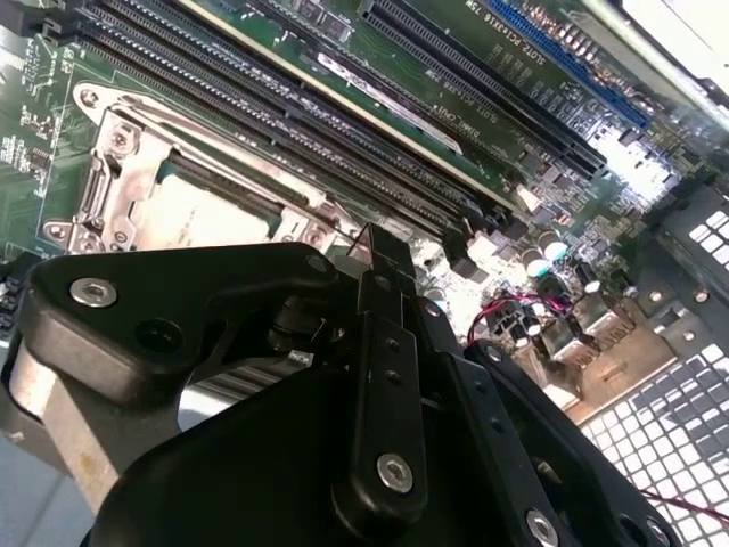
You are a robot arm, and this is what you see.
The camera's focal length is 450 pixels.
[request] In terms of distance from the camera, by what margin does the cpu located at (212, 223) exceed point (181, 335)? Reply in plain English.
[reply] I'd say 3.3 inches.
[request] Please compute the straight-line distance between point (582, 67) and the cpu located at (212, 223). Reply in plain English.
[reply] They're about 4.9 inches apart.
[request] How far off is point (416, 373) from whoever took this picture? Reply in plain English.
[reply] It's 3.4 inches away.
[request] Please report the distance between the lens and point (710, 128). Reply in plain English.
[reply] Depth: 3.2 inches.
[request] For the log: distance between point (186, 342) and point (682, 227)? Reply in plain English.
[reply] Just about 6.6 inches.
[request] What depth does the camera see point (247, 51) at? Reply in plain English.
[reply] Point (247, 51) sits about 5.0 inches away.
